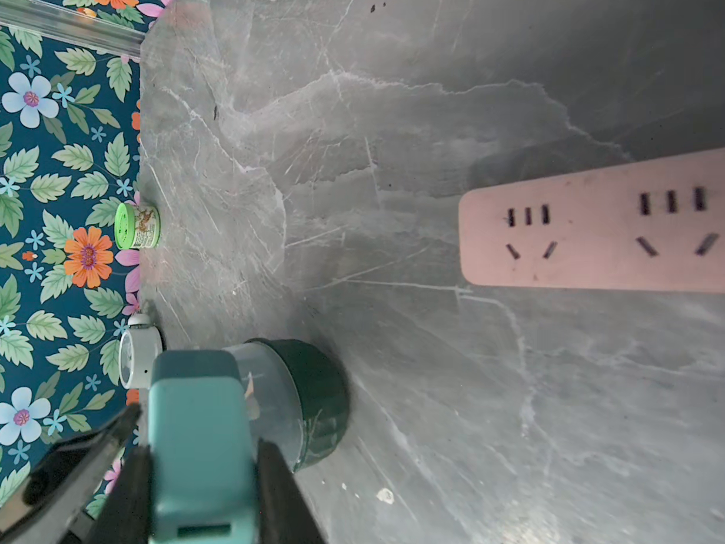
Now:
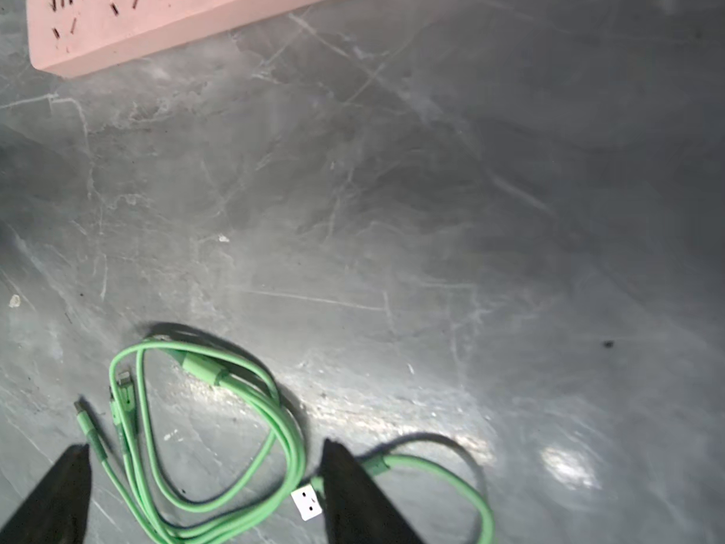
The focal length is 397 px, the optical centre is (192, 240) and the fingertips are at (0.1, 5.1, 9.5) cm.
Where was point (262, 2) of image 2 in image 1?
out of view
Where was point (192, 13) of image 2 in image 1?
out of view
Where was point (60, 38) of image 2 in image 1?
[520, 259]
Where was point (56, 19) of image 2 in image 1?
[514, 235]
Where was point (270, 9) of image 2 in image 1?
out of view
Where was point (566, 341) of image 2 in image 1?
out of view
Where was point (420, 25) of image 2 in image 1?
out of view
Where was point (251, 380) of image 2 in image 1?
out of view
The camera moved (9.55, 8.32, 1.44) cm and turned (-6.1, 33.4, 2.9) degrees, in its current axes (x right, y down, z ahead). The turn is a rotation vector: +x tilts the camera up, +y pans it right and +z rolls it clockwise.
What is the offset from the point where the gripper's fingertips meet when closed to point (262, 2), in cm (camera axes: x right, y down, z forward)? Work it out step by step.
Same point in image 1: out of view, so can't triangulate
Estimated depth ≈ 16.4 cm
Right of the camera ≈ 2.8 cm
Down from the camera ≈ -9.2 cm
From the fingertips = (right, down, depth) - fingertips = (2.8, -9.2, 16.4) - (0.1, 5.1, 9.5) = (2.7, -14.3, 6.9) cm
Between the fingers? no
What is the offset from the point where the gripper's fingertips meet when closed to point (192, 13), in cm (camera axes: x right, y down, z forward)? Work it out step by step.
Same point in image 1: out of view, so can't triangulate
Estimated depth ≈ 17.1 cm
Right of the camera ≈ 0.0 cm
Down from the camera ≈ -9.1 cm
From the fingertips = (right, down, depth) - fingertips = (0.0, -9.1, 17.1) - (0.1, 5.1, 9.5) = (-0.1, -14.2, 7.6) cm
Between the fingers? no
